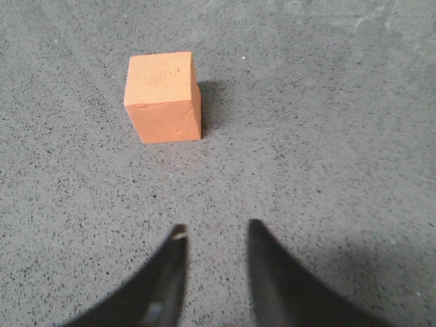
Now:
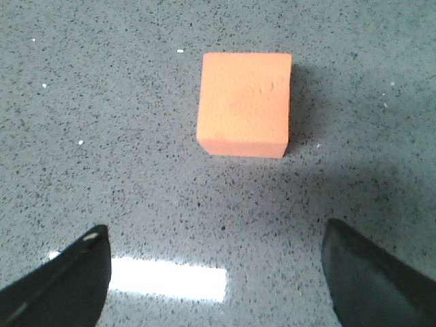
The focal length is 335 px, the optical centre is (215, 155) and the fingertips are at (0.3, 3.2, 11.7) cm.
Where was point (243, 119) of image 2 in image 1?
[158, 90]
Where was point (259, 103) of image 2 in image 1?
[169, 79]
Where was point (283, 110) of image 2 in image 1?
[187, 81]
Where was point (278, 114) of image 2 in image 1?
[183, 84]
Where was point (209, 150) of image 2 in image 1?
[142, 138]
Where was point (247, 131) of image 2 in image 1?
[161, 96]
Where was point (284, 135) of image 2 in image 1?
[188, 95]
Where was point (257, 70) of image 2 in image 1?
[167, 62]
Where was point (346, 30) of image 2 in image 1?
[240, 58]
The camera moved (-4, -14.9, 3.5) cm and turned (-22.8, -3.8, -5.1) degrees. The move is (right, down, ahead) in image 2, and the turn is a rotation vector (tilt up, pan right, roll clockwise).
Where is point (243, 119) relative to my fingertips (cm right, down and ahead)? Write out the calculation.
Match in image 1: (158, 90)
Lens distortion: small
Without the rotation = (158, 90) rotated by (22.8, 3.8, 5.1) degrees = (186, -73)
Shift in y = -73 - 119 = -192 px
Pixels from centre = -73 - 155 = -228 px
Depth = (focal length · move down - pixels from centre · move ahead) / shift = (335 · (-14.9) - (-228) · 3.5) / (-192) = (-4991.5 - (-798)) / (-192) = -4193.5 / (-192) = 21.8 cm
Right of the camera = (x - centre x) · depth / focal length = (243 - 215) · 21.8 / 335 = 1.8 cm
Down from the camera = (y - centre y) · depth / focal length = (119 - 155) · 21.8 / 335 = -2.3 cm
Offset = (right, down, depth) - fingertips = (1.8, -2.3, 21.8) - (0.3, 3.2, 11.7) = (1.5, -5.5, 10.1) cm
Is that point where the fingertips would close? no
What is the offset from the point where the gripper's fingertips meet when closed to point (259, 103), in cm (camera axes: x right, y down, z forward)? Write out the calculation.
Match in image 1: (169, 79)
Lens distortion: small
Without the rotation = (169, 79) rotated by (22.8, 3.8, 5.1) degrees = (200, -87)
Shift in y = -87 - 103 = -190 px
Pixels from centre = -87 - 155 = -242 px
Depth = (focal length · move down - pixels from centre · move ahead) / shift = (335 · (-14.9) - (-242) · 3.5) / (-190) = (-4991.5 - (-847)) / (-190) = -4144.5 / (-190) = 21.8 cm
Right of the camera = (x - centre x) · depth / focal length = (259 - 215) · 21.8 / 335 = 2.9 cm
Down from the camera = (y - centre y) · depth / focal length = (103 - 155) · 21.8 / 335 = -3.4 cm
Offset = (right, down, depth) - fingertips = (2.9, -3.4, 21.8) - (0.3, 3.2, 11.7) = (2.6, -6.6, 10.1) cm
Is that point where the fingertips would close? no
